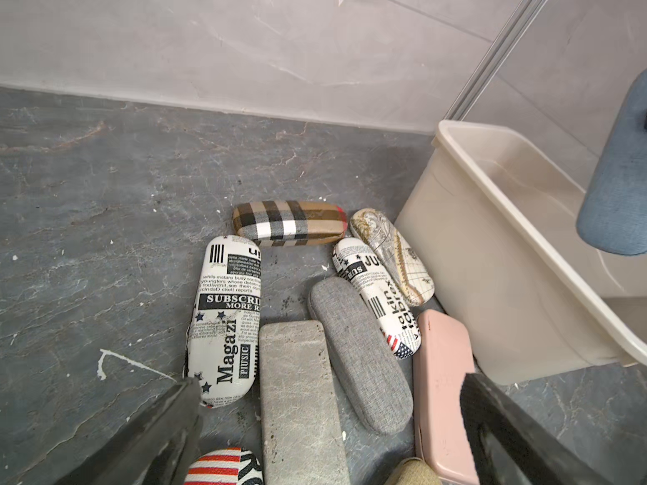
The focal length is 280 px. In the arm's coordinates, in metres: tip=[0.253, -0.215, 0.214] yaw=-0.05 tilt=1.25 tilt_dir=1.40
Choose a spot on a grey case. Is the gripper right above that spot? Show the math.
Grey case: at (362, 360)
Going straight down, the gripper lands at: (256, 467)
Offset right in the picture: about 0.092 m
Offset up in the picture: about 0.085 m
Picture right, in the arm's axes = (cos(yaw), sin(yaw)) = (cos(-0.05), sin(-0.05)) = (0.999, -0.050)
Picture up, in the arm's axes = (-sin(yaw), cos(yaw)) = (0.050, 0.999)
Move = offset right * picture right + offset up * picture up = 0.092 * (0.999, -0.050) + 0.085 * (0.050, 0.999) = (0.096, 0.080) m
New position = tip + move = (0.253, -0.215) + (0.096, 0.080) = (0.349, -0.135) m
Distance to move = sqrt(0.096^2 + 0.080^2) = 0.125 m
Lined up (within 0.02 m)? 0.125 >= 0.02, so no
